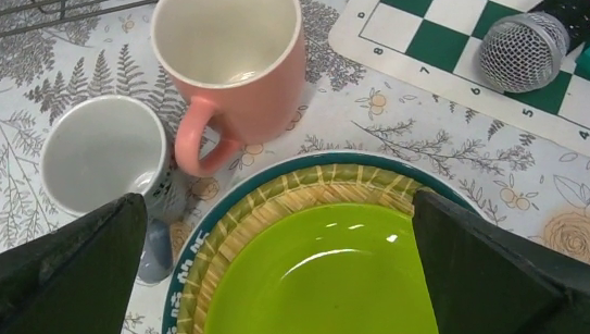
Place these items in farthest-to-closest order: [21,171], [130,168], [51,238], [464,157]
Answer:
[21,171]
[464,157]
[130,168]
[51,238]

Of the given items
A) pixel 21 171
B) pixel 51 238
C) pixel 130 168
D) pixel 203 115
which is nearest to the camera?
pixel 51 238

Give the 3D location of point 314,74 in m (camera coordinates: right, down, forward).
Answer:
(0.014, -0.069, 0.348)

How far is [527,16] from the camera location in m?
0.297

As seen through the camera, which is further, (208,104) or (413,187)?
(413,187)

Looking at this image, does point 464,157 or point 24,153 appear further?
point 24,153

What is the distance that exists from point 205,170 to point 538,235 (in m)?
0.207

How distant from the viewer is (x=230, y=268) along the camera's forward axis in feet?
0.850

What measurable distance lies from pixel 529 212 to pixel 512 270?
0.783 ft

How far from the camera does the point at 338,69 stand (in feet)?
1.141

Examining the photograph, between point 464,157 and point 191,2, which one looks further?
point 464,157

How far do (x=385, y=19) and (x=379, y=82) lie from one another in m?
0.055

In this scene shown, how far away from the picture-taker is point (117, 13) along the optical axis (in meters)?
0.383

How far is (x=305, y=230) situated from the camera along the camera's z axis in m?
0.268

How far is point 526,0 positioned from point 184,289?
0.321m

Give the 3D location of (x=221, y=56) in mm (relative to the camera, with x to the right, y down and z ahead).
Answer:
(-49, -74, 308)

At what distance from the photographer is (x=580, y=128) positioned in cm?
31.6

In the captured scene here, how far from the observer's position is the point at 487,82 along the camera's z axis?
1.095ft

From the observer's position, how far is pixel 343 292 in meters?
0.263

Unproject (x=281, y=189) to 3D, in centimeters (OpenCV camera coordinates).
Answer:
(-0.8, 1.3, 27.7)

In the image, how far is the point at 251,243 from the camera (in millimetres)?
264

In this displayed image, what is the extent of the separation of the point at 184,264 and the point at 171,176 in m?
0.056

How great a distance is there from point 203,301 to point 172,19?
158 millimetres
